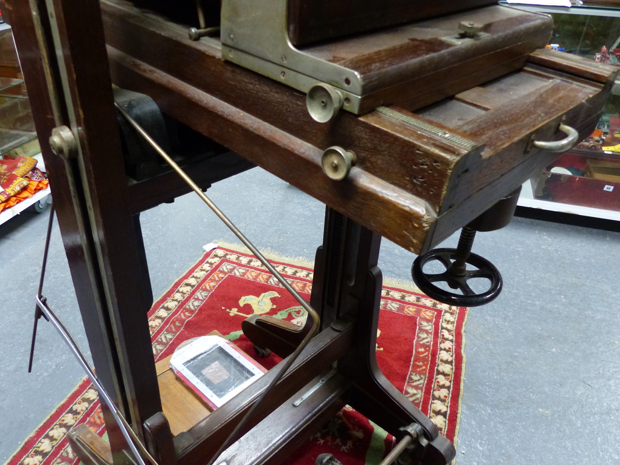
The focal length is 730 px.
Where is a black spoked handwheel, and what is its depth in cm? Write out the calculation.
Position in the image: (457, 278)
Opposite edges: (411, 269), (502, 287)
Apparent size = √((502 − 411)² + (287 − 269)²) = 93 px
Actual size ≈ 14.8 cm
Distance = focal length × actual size / apparent size = 730 × 14.8 / 93 = 116.2 cm
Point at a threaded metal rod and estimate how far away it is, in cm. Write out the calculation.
Position in the image: (463, 251)
Opposite edges: (456, 274), (470, 227)
Apparent size = √((470 − 456)² + (274 − 227)²) = 49 px
Actual size ≈ 7.7 cm
Distance = focal length × actual size / apparent size = 730 × 7.7 / 49 = 114.7 cm
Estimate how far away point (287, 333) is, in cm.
168.8
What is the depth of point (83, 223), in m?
0.930
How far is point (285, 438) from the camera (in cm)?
143.0
